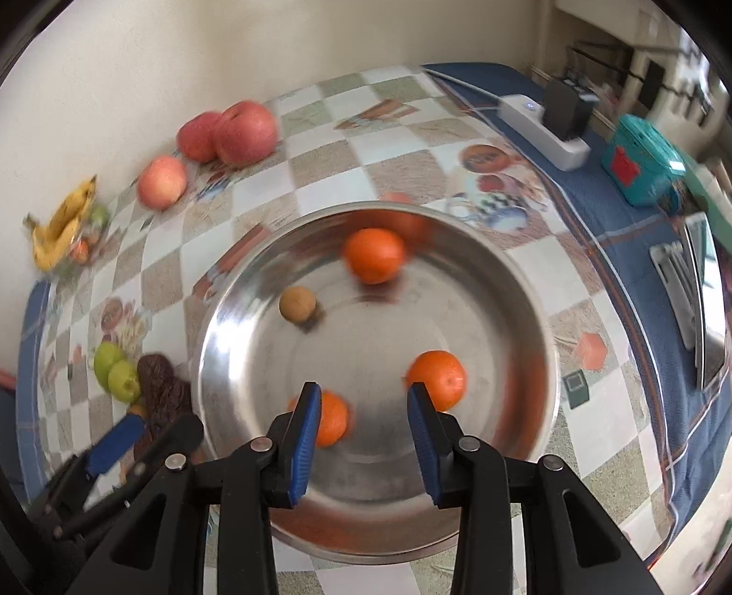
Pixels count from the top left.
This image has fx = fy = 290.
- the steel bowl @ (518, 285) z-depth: 16.2 cm
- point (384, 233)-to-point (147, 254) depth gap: 8.3 cm
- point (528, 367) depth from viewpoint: 15.3 cm
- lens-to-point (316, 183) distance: 24.9 cm
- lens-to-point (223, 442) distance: 15.6 cm
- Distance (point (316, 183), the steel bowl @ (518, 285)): 19.1 cm
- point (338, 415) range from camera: 15.5 cm
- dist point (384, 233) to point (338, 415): 11.5 cm
